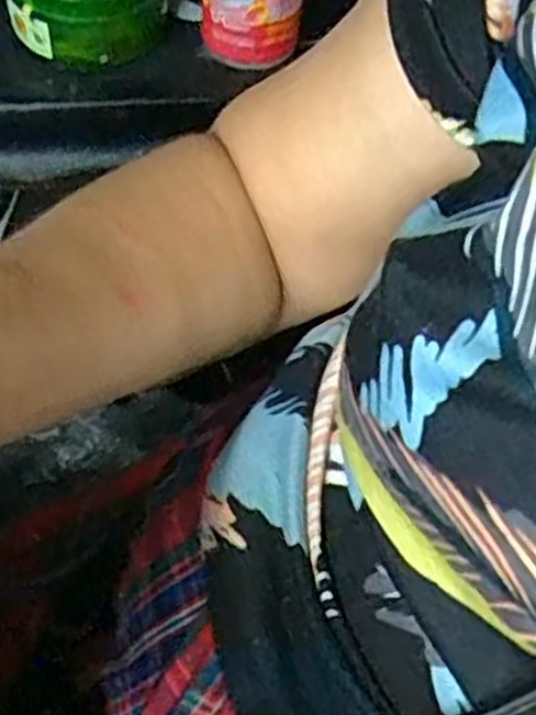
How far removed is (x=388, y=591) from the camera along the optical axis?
10.12 inches

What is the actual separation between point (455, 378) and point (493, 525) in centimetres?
3.7

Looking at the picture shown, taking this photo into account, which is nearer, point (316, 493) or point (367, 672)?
point (367, 672)

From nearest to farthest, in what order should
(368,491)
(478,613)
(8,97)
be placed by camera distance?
(478,613)
(368,491)
(8,97)

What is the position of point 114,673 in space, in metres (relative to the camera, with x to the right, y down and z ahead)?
(-0.061, 0.124, 0.328)

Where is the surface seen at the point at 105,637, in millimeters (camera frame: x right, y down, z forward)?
(-69, 118, 352)

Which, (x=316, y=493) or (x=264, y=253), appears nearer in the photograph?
(x=316, y=493)

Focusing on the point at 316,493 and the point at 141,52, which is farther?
the point at 141,52

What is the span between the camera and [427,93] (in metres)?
0.25

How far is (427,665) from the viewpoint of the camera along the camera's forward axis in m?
0.24

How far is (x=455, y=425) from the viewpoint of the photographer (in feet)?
0.72

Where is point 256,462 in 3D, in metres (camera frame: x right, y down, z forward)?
(-0.005, 0.038, 0.307)

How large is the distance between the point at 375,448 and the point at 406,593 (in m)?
0.04

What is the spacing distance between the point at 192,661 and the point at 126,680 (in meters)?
0.04

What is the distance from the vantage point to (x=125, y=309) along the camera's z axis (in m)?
0.27

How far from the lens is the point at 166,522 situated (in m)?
0.35

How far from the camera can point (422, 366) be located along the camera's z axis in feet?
0.73

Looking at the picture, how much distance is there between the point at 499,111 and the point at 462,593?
128mm

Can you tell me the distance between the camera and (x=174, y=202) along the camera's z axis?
0.30m

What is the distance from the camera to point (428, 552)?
0.786 ft

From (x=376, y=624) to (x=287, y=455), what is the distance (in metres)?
0.07

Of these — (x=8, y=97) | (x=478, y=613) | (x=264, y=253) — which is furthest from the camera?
(x=8, y=97)

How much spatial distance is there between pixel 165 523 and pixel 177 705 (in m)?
0.08
